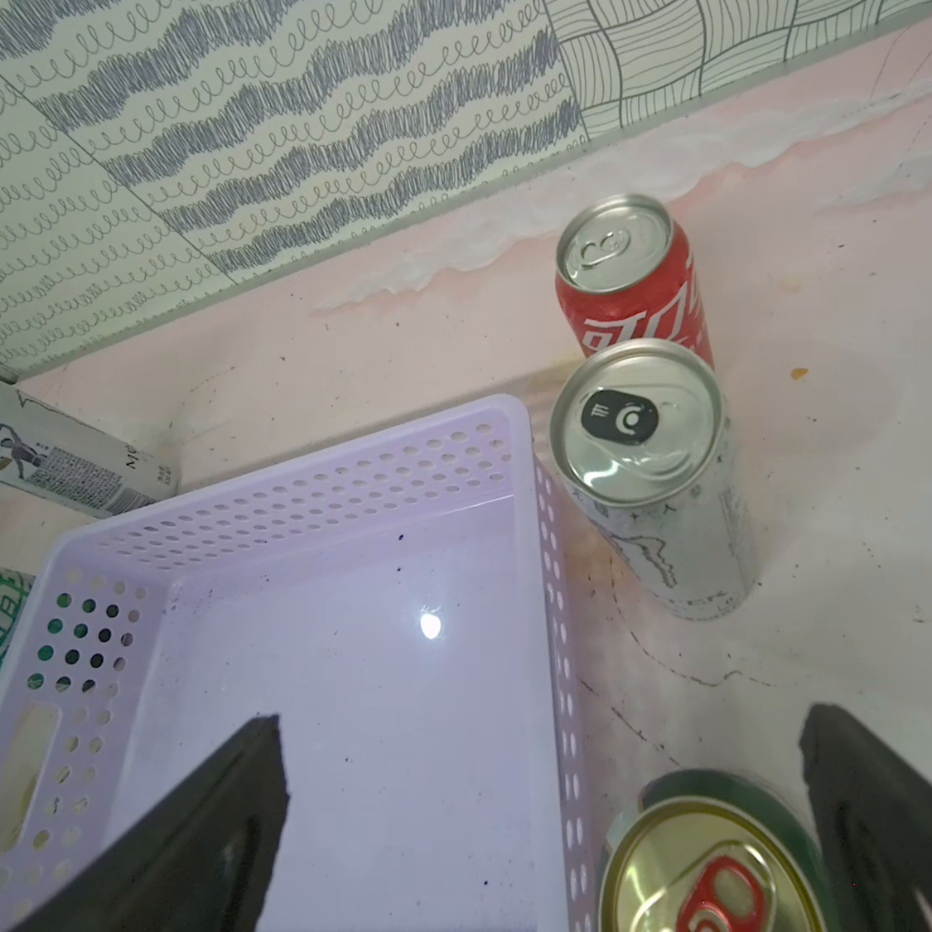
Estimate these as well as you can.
Exercise: find the lateral displacement from the fingertips to the basket at [340, 591]. Answer in millimetres.
Left: 131 mm.

left/right + up/down from the tool axis to the gold-topped can at [709, 857]
Answer in millimetres.
Right: 42 mm; down: 67 mm.

In gripper coordinates, how is the silver can at [643, 429] offset from the fingertips? Answer in millimetres.
Right: 30 mm; up: 12 mm; forward: 87 mm.

how far forward along the gripper's axis is the gold-topped can at [709, 857] relative to the finger tips
Answer in millimetres.
Around 18 mm.

From the fingertips, how far forward (along the gripper axis) is the basket at [340, 591]? Answer in millimetres.
Around 214 mm.

